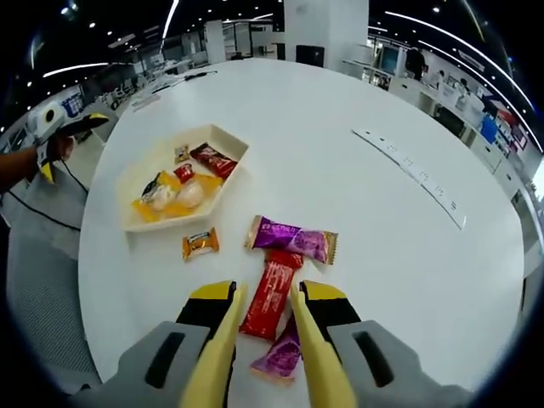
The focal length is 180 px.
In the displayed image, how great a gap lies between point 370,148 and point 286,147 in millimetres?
161

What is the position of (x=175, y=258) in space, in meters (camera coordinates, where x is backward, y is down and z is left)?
(-0.172, 0.059, 0.103)

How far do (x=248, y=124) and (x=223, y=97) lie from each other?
240mm

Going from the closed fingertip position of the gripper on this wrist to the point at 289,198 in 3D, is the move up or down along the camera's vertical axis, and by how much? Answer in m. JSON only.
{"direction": "up", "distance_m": 0.064}

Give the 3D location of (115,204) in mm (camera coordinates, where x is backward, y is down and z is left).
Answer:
(-226, -2, 267)

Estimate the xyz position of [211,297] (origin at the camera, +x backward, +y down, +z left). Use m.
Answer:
(-0.083, 0.048, 0.031)

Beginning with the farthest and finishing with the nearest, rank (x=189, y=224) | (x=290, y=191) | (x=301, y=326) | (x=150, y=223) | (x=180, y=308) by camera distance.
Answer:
(x=290, y=191) > (x=189, y=224) > (x=150, y=223) > (x=180, y=308) > (x=301, y=326)

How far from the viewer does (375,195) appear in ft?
0.71

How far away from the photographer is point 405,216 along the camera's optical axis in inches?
7.59

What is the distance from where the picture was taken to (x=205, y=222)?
19.9 centimetres

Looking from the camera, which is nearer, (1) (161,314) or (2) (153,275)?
(1) (161,314)

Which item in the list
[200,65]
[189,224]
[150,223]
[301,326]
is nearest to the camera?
[301,326]

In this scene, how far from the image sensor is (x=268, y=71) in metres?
0.73

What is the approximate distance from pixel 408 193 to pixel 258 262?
0.24 meters

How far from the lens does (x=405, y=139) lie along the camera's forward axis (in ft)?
1.04

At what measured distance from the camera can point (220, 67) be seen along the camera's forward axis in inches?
39.83

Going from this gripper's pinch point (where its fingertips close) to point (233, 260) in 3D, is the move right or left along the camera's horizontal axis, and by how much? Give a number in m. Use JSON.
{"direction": "left", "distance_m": 0.048}

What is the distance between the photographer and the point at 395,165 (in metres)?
0.26

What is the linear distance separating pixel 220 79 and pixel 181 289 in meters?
0.87

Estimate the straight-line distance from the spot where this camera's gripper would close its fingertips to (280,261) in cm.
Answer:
3.1

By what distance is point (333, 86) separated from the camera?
0.55 m

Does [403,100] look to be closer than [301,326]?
No

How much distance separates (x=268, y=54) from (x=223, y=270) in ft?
21.89

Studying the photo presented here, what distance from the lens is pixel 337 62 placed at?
1.94 m

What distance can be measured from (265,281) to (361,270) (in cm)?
9.8

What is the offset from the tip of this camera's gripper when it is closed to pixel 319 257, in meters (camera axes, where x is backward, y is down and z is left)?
(-0.033, -0.006, -0.035)

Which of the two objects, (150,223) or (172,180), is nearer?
(150,223)
